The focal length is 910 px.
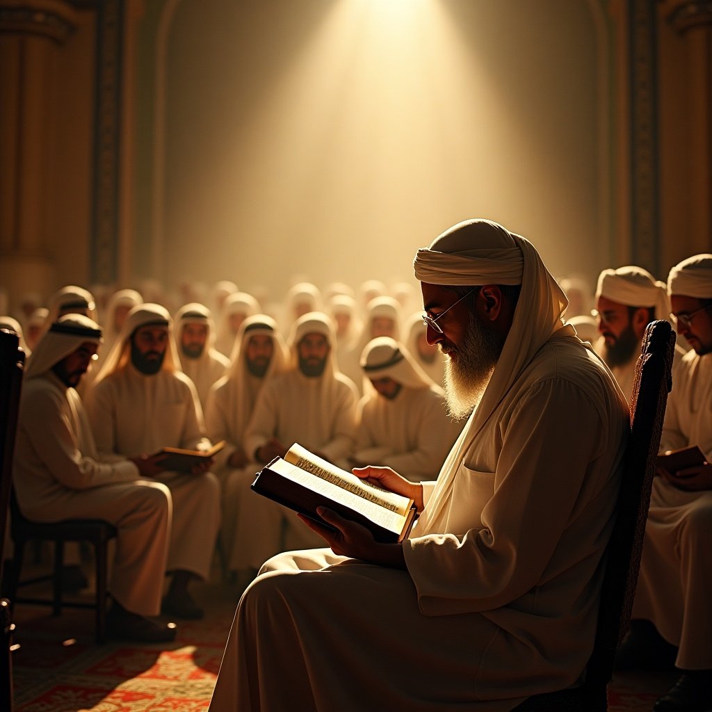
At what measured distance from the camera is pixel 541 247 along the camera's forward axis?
14.2m

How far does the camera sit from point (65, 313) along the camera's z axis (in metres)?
7.36

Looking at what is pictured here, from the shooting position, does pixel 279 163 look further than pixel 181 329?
Yes

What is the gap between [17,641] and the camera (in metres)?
4.71

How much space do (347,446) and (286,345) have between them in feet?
4.37

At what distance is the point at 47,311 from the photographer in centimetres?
979

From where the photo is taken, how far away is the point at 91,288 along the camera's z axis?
43.7ft

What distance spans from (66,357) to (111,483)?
2.41 ft

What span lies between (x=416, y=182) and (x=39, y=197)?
5932 millimetres

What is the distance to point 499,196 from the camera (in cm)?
1479

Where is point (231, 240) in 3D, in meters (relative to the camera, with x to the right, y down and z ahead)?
(-2.04, -1.90, 15.02)

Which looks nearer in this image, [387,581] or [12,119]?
[387,581]

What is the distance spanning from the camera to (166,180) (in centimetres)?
1465

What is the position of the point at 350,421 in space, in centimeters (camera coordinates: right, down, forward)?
(-4, 47, 656)

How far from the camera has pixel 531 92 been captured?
14.5 metres

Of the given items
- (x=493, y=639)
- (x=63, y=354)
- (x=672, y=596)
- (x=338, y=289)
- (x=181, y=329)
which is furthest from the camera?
(x=338, y=289)

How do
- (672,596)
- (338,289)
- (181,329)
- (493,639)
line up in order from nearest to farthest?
1. (493,639)
2. (672,596)
3. (181,329)
4. (338,289)

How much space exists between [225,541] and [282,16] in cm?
1104

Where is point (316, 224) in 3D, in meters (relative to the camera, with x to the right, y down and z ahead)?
(-0.67, -2.20, 15.28)

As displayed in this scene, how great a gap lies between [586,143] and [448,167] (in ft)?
7.40

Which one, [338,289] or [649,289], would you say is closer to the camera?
[649,289]

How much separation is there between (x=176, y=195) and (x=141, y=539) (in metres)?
10.5

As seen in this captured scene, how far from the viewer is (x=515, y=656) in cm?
224
